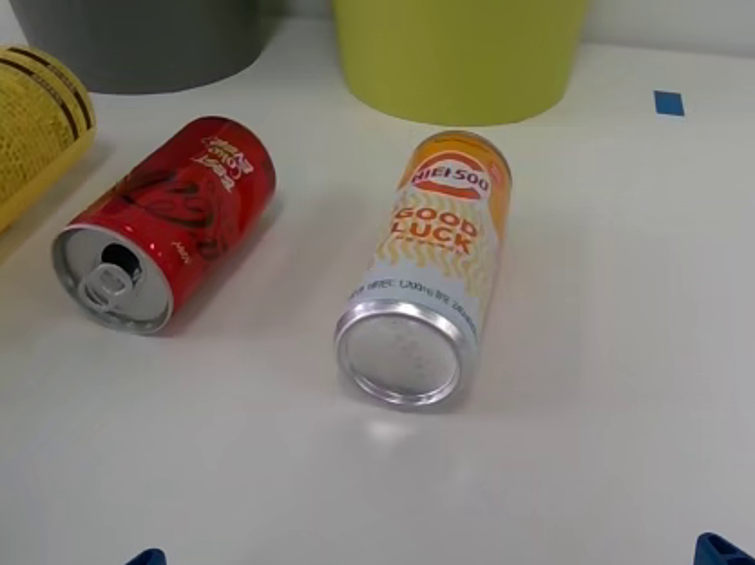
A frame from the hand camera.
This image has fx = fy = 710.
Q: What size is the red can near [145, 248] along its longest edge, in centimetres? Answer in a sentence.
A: It's 11.0 cm long.
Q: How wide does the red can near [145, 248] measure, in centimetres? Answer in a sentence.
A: I'd put it at 5.0 cm.
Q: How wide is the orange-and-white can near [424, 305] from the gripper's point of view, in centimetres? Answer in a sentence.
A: I'd say 4.7 cm.
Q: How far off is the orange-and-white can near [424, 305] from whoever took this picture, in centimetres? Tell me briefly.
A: About 24.0 cm from the camera.
